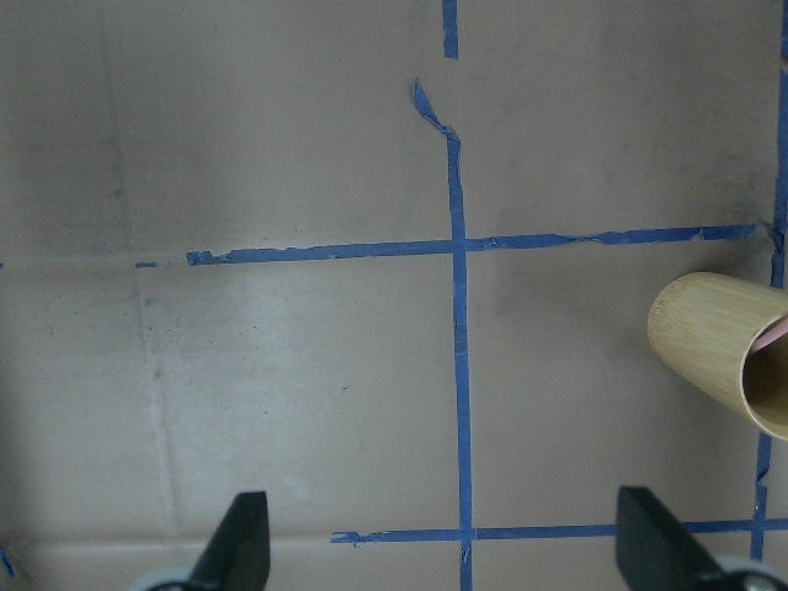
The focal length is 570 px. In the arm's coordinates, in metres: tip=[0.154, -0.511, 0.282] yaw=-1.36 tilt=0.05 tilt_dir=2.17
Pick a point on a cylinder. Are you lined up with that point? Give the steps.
Cylinder: at (728, 365)
Going straight down, the gripper lands at: (429, 330)
Gap right in the picture: about 0.167 m
Gap up in the picture: about -0.001 m
Picture right, in the arm's axes = (cos(yaw), sin(yaw)) = (cos(-1.36), sin(-1.36)) = (0.209, -0.978)
Picture up, in the arm's axes = (-sin(yaw), cos(yaw)) = (0.978, 0.209)
Move = gap right * picture right + gap up * picture up = 0.167 * (0.209, -0.978) + (-0.001) * (0.978, 0.209) = (0.034, -0.164) m
Goal = tip + move = (0.154, -0.511) + (0.034, -0.164) = (0.188, -0.675) m
Length of the move = sqrt(0.034^2 + (-0.164)^2) = 0.167 m
Lined up (within 0.02 m)? 0.167 >= 0.02, so no
